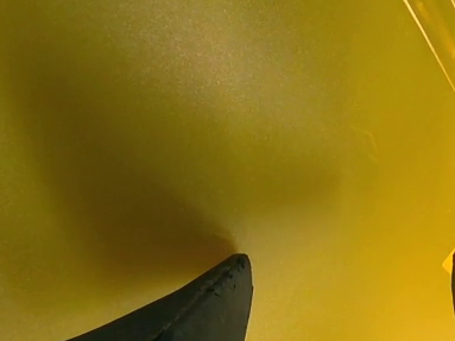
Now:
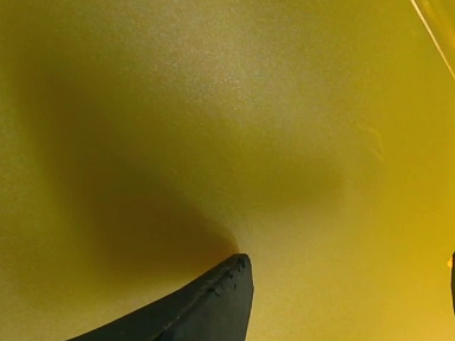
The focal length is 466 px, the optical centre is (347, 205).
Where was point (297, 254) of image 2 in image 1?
[291, 257]
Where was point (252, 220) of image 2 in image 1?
[246, 222]
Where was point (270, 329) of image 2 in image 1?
[264, 332]
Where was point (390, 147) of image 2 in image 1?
[384, 149]
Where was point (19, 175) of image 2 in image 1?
[10, 178]
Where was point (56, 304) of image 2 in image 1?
[48, 308]
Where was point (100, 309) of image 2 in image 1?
[92, 313]
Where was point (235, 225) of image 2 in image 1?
[229, 227]
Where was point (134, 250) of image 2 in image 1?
[127, 253]
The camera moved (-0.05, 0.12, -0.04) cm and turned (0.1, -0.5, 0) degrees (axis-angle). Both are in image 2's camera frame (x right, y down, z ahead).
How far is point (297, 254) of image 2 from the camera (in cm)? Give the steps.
In image 1: (291, 257)
Lens distortion: small
With the camera's turn undone = (291, 257) rotated by (-0.1, 0.5, 0) degrees = (295, 258)
Shift in y = 258 - 254 = 4 px, too small to triangulate
Estimated depth ~ 16.9 cm
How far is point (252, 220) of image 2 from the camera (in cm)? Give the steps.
In image 1: (246, 222)
Lens distortion: small
With the camera's turn undone = (246, 222) rotated by (-0.1, 0.5, 0) degrees = (250, 223)
Shift in y = 223 - 220 = 3 px, too small to triangulate
Estimated depth ~ 15.2 cm
